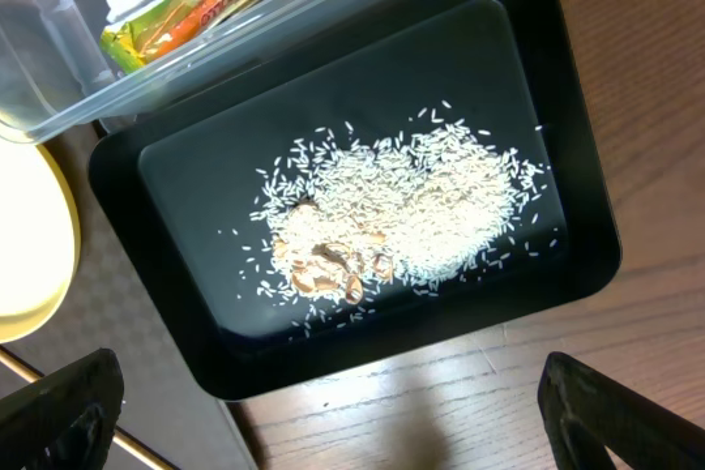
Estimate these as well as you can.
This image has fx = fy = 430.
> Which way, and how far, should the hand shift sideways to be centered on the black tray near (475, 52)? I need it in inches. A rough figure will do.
right 3in
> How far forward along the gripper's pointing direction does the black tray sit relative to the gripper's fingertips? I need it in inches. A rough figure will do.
8in
